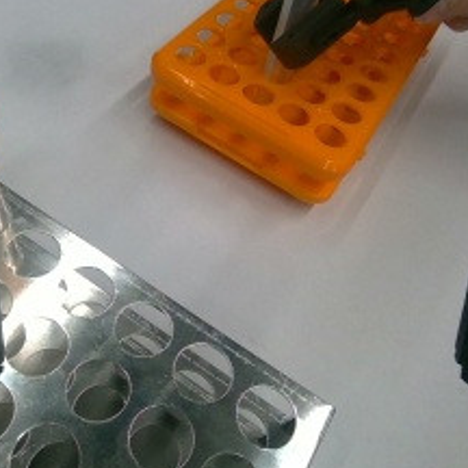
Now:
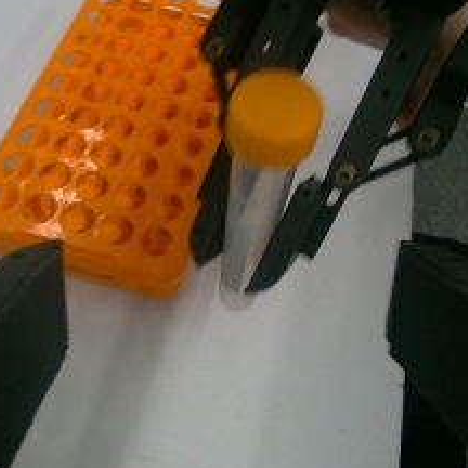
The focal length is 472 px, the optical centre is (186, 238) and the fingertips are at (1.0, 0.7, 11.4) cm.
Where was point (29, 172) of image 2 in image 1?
[218, 47]
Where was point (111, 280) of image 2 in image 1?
[265, 165]
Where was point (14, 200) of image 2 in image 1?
[202, 61]
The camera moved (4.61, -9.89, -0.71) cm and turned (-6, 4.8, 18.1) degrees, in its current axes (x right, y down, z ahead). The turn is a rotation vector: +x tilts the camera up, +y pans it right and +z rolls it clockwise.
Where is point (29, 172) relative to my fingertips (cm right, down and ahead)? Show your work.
Match in image 1: (218, 47)
Lens distortion: small
Corrected for the turn = (218, 47) rotated by (6, -4.8, -18.1) degrees = (107, -7)
Parallax in y = -7 - 172 = -179 px
Pixels from centre = -7 - 238 = -245 px
Depth = (focal length * move down - pixels from centre * move ahead) / parallax = (472 * (-9.89) - (-245) * (-0.71)) / (-179) = (-4668.08 - 173.95) / (-179) = -4842.03 / (-179) = 27.1 cm
Right of the camera = (x - centre x) * depth / focal length = (29 - 186) * 27.1 / 472 = -9.0 cm
Down from the camera = (y - centre y) * depth / focal length = (172 - 238) * 27.1 / 472 = -3.8 cm
From the fingertips = (right, down, depth) - fingertips = (-9.0, -3.8, 27.1) - (1.0, 0.7, 11.4) = (-10.0, -4.5, 15.7) cm
Would closing now pinch that exact spot? no
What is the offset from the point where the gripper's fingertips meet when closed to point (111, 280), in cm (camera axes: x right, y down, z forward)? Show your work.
Match in image 1: (265, 165)
Lens distortion: small
Corrected for the turn = (265, 165) rotated by (6, -4.8, -18.1) degrees = (192, 100)
Parallax in y = 100 - 280 = -180 px
Pixels from centre = 100 - 238 = -138 px
Depth = (focal length * move down - pixels from centre * move ahead) / parallax = (472 * (-9.89) - (-138) * (-0.71)) / (-180) = (-4668.08 - 97.98) / (-180) = -4766.06 / (-180) = 26.5 cm
Right of the camera = (x - centre x) * depth / focal length = (111 - 186) * 26.5 / 472 = -4.2 cm
Down from the camera = (y - centre y) * depth / focal length = (280 - 238) * 26.5 / 472 = 2.4 cm
From the fingertips = (right, down, depth) - fingertips = (-4.2, 2.4, 26.5) - (1.0, 0.7, 11.4) = (-5.2, 1.7, 15.1) cm
Would closing now pinch that exact spot? no
